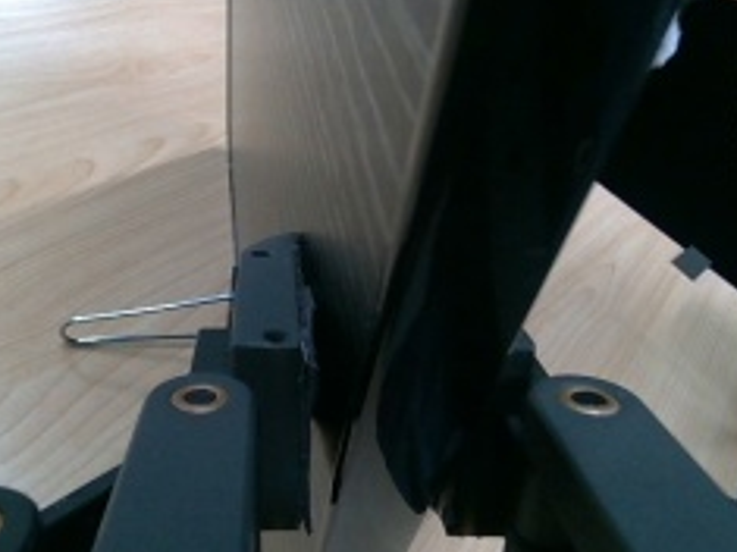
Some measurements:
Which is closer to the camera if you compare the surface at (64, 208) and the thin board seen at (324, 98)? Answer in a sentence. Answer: The nearer to the camera, of the surface at (64, 208) and the thin board seen at (324, 98), is the thin board seen at (324, 98).
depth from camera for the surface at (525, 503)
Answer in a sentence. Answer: In this image, the depth of the surface at (525, 503) is roughly 8.1 cm.
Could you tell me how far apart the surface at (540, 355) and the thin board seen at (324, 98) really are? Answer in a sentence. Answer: The straight-line distance between the surface at (540, 355) and the thin board seen at (324, 98) is 31.7 cm.
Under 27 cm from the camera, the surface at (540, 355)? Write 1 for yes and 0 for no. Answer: 0
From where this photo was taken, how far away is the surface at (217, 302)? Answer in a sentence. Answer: Measured from the camera, the surface at (217, 302) is 30.6 cm away.
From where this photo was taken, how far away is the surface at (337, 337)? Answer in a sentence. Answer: The camera is separated from the surface at (337, 337) by 8.7 cm.
